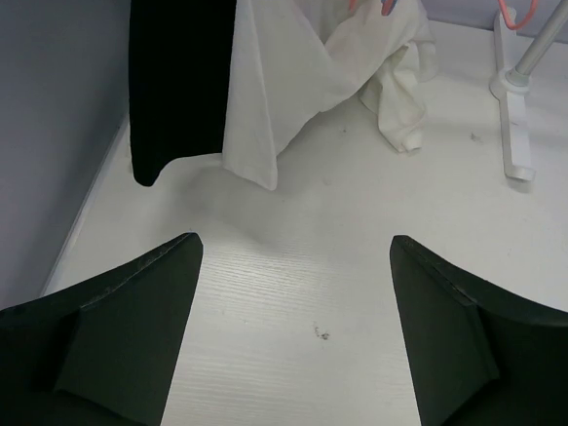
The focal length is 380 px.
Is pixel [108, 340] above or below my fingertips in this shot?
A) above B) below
B) below
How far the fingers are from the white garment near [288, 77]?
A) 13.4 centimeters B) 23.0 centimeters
B) 23.0 centimeters
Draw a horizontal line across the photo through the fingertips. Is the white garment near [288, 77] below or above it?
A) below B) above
B) above
